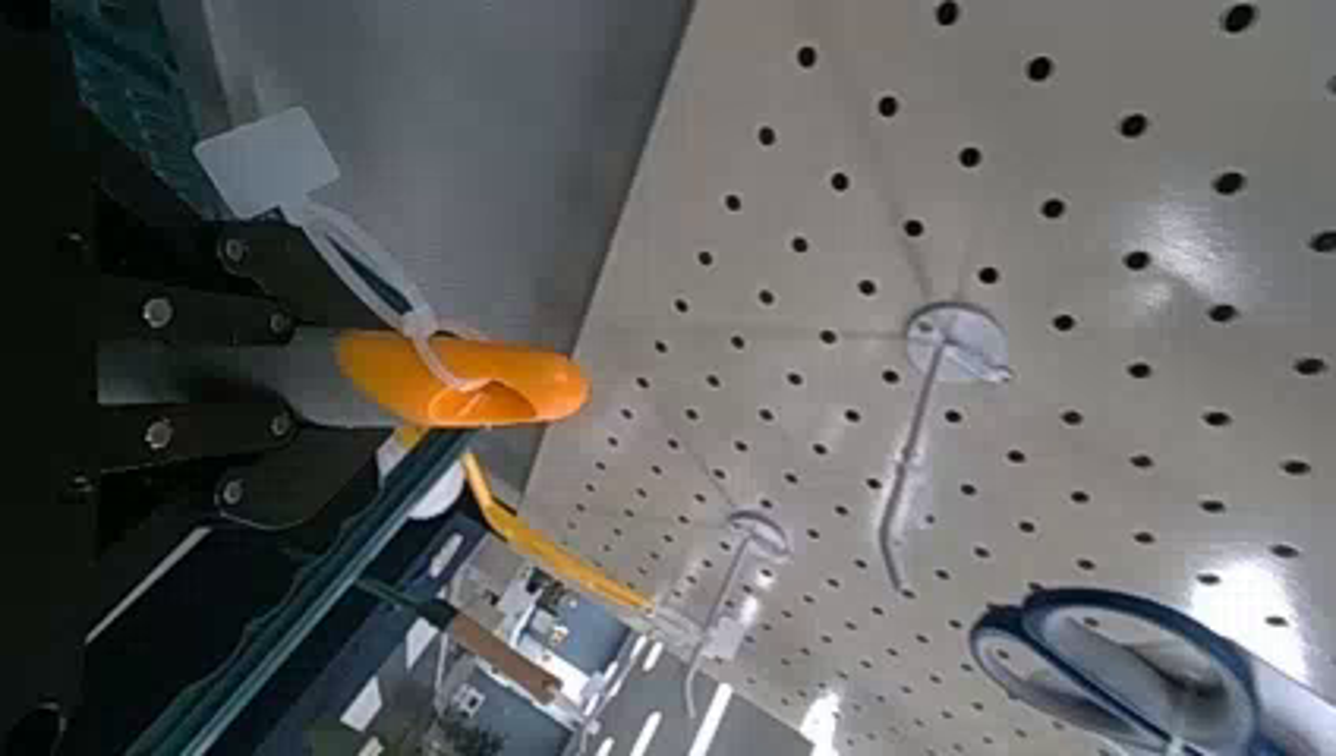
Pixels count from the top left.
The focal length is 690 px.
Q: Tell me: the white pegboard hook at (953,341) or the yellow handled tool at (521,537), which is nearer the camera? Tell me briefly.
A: The white pegboard hook.
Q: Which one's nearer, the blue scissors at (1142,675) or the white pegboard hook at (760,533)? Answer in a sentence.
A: The blue scissors are in front.
